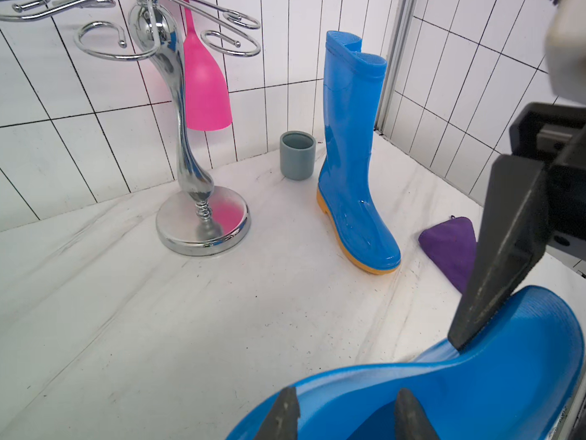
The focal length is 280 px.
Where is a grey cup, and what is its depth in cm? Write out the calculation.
Position in the image: (297, 155)
Endpoints: (280, 154), (315, 157)
Span in pixels = √((315 - 280)² + (157 - 154)²) = 35 px
True span ≈ 7.2 cm
Distance from the camera = focal length × true span / span in pixels = 280 × 7.2 / 35 = 57.6 cm
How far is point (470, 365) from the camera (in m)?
0.121
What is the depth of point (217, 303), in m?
0.397
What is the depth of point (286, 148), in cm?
55.5
